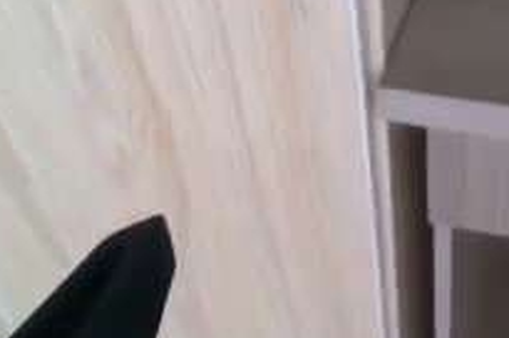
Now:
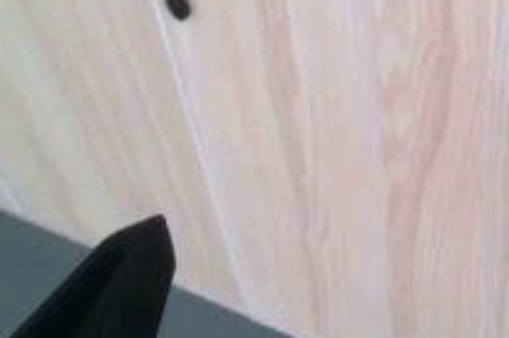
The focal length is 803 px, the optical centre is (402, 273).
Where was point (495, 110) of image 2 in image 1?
[229, 175]
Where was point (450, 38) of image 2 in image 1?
[159, 111]
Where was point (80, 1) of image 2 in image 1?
out of view
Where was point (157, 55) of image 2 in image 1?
out of view
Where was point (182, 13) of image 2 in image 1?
out of view
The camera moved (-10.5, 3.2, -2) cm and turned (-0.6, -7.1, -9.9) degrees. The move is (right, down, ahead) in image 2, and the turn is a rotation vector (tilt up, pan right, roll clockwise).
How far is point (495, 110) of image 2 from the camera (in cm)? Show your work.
Match in image 1: (229, 175)
Lens distortion: small
Corrected for the turn = (229, 175) rotated by (0.6, 7.1, 9.9) degrees = (350, 149)
Shift in x = 350 - 495 = -145 px
Pixels from centre = 350 - 402 = -52 px
Depth = (focal length · move right - pixels from centre · move ahead) / shift = (803 · (-10.5) - (-52) · (-2)) / (-145) = (-8431.5 - 104) / (-145) = -8535.5 / (-145) = 58.9 cm
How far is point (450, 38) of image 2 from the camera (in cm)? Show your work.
Match in image 1: (159, 111)
Lens distortion: small
Corrected for the turn = (159, 111) rotated by (0.6, 7.1, 9.9) degrees = (294, 77)
Shift in x = 294 - 450 = -156 px
Pixels from centre = 294 - 402 = -108 px
Depth = (focal length · move right - pixels from centre · move ahead) / shift = (803 · (-10.5) - (-108) · (-2)) / (-156) = (-8431.5 - 216) / (-156) = -8647.5 / (-156) = 55.4 cm
